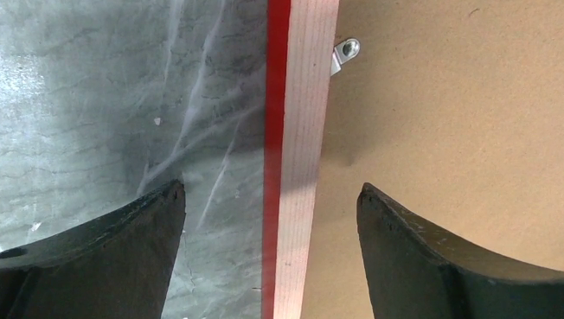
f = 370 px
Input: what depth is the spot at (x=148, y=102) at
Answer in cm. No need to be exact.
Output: 13 centimeters
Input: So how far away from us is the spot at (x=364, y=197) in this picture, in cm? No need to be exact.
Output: 14 centimeters
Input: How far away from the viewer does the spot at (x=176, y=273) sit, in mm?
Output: 183 millimeters
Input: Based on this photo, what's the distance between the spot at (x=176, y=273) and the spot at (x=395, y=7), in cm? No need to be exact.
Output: 15 centimeters
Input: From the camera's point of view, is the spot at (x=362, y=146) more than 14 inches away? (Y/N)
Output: N
